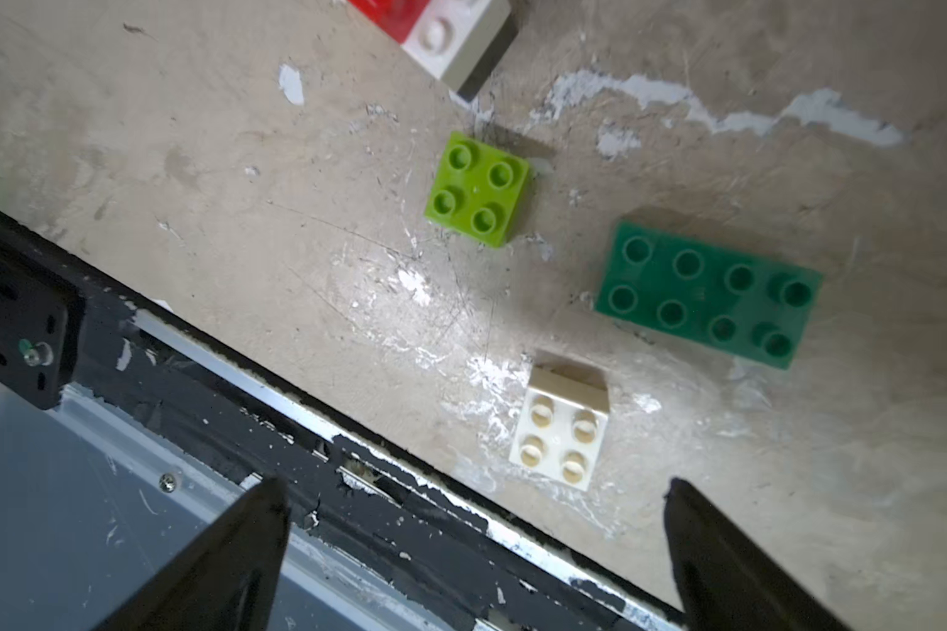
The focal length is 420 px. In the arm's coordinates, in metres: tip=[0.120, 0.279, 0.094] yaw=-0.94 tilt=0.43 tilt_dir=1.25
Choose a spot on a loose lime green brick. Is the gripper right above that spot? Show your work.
Loose lime green brick: at (481, 188)
Going straight down, the gripper lands at: (523, 366)
Gap right in the picture ~ -0.014 m
Gap up in the picture ~ 0.069 m
Picture right, in the arm's axes = (cos(yaw), sin(yaw)) = (cos(-0.94), sin(-0.94)) = (0.590, -0.808)
Picture up, in the arm's axes = (-sin(yaw), cos(yaw)) = (0.808, 0.590)
Move = gap right * picture right + gap up * picture up = -0.014 * (0.590, -0.808) + 0.069 * (0.808, 0.590) = (0.047, 0.052) m
Goal = tip + move = (0.120, 0.279) + (0.047, 0.052) = (0.167, 0.331) m
Distance to move = sqrt(0.047**2 + 0.052**2) = 0.070 m
Lined up (within 0.02 m)? 0.070 >= 0.02, so no
